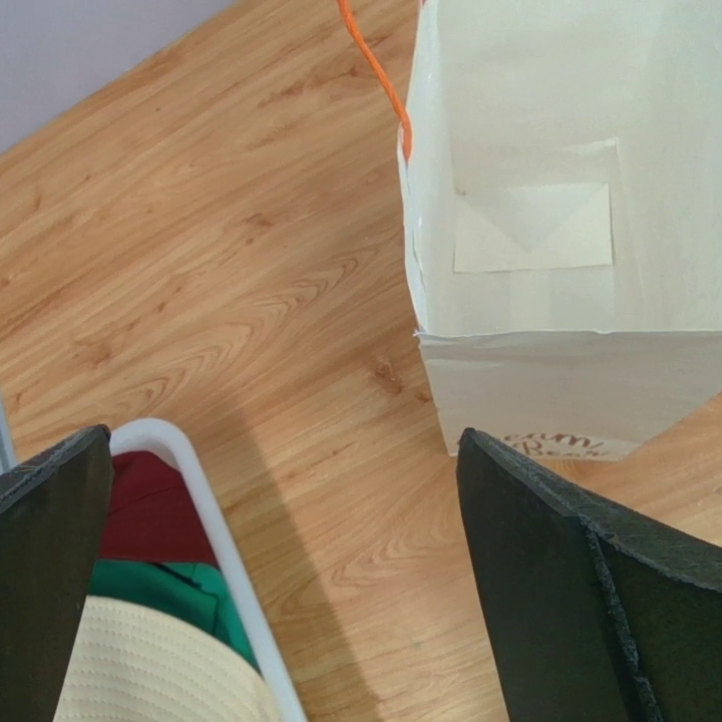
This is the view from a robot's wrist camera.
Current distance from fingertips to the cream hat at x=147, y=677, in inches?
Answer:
9.6 inches.
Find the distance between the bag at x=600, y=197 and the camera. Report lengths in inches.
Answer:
18.8 inches.
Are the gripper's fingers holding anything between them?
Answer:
No, there is nothing held between the fingers.
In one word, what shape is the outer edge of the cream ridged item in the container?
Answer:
Curved
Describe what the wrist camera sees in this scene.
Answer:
An open white paper bag with an orange cord handle stands on a wood-grain surface. At the lower left, a white-rimmed container holds dark red and green fabric and a cream, ridged item that looks like a hat. Two dark gripper fingers reach in from the bottom corners.
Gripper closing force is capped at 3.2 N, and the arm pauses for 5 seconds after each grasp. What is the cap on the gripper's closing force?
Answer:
3.2 N
